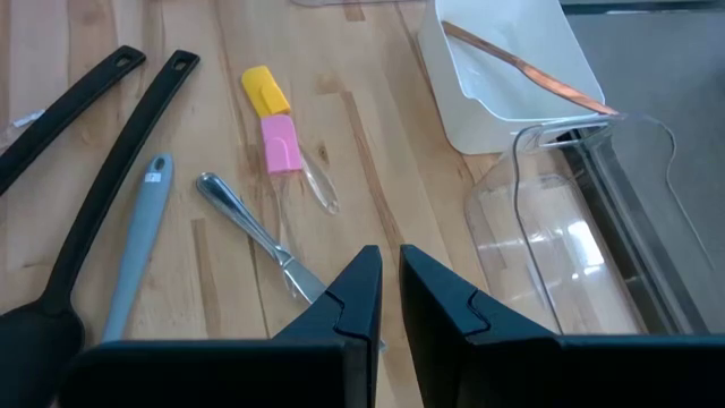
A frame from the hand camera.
[INFO] TCP approach offset of the metal utensil at (x=255, y=231) (inches): 7.5
[INFO] the metal utensil at (x=255, y=231) side-to-side offset from the gripper axis (inches; count left as positive): 3.9
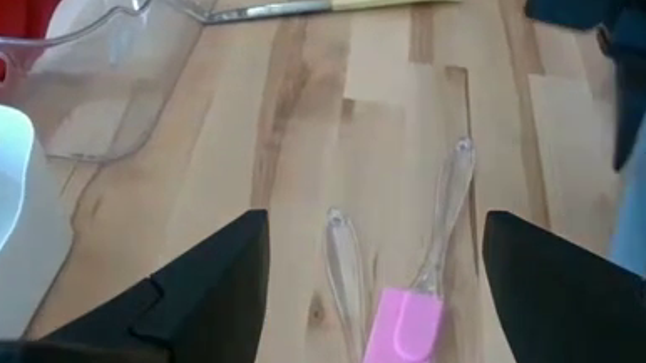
[INFO] TCP approach offset of the pink spatula at (x=400, y=342) (inches): 4.5
[INFO] the pink spatula at (x=400, y=342) side-to-side offset from the gripper axis (inches; use signs: + is left): -0.9
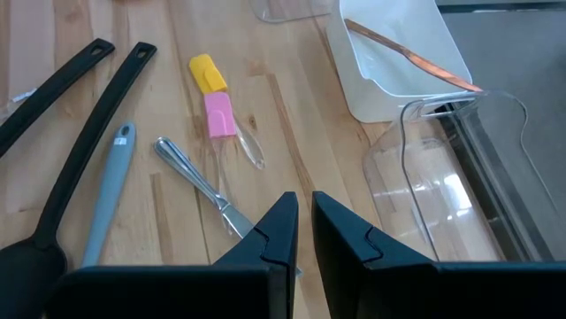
[INFO] TCP approach offset of the thin metal utensil (inches): 7.5
[INFO] the thin metal utensil side-to-side offset from the gripper axis (inches; count left as positive): 4.1
